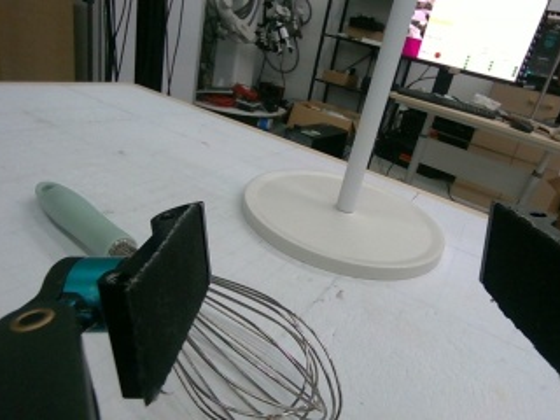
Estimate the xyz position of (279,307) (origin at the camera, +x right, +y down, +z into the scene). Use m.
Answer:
(0.000, 0.065, 0.257)

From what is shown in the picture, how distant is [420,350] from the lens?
242mm

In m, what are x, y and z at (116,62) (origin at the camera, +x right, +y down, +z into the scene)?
(-0.628, -0.571, 1.505)

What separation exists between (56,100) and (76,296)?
24.04 inches

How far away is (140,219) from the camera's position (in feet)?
1.065

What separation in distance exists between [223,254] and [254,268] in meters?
0.029

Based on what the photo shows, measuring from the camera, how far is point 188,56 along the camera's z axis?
8.912 feet

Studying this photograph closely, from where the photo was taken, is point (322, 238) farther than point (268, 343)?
Yes

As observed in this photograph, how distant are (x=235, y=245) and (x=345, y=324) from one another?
0.112 m

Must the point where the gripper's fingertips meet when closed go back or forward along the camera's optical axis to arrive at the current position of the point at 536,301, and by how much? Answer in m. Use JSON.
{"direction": "back", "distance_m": 0.034}

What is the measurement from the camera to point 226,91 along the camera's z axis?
10.610ft

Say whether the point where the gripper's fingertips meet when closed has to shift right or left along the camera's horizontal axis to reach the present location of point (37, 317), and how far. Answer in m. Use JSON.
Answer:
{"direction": "left", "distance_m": 0.054}

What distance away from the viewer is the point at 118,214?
326 mm

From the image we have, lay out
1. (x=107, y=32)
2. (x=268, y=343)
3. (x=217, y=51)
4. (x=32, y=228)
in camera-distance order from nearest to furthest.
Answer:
1. (x=268, y=343)
2. (x=32, y=228)
3. (x=107, y=32)
4. (x=217, y=51)

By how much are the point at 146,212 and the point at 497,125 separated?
1.488 m

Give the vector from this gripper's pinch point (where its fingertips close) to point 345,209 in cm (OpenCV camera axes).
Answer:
(5.1, -0.7, 27.4)

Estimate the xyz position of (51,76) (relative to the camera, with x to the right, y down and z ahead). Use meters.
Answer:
(-1.154, -0.679, 1.999)

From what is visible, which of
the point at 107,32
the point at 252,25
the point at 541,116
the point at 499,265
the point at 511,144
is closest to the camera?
the point at 499,265

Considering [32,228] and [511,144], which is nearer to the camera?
[32,228]

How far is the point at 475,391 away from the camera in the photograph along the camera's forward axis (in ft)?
0.716

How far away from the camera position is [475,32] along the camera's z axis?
1.616 m

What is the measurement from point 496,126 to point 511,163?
3.537ft

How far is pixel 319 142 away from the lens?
1.909 metres

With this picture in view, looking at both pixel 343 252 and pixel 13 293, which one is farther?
pixel 343 252

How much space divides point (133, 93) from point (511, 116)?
60.20 inches

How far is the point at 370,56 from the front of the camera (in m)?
3.321

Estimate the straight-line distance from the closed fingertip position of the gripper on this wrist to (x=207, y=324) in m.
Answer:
0.146
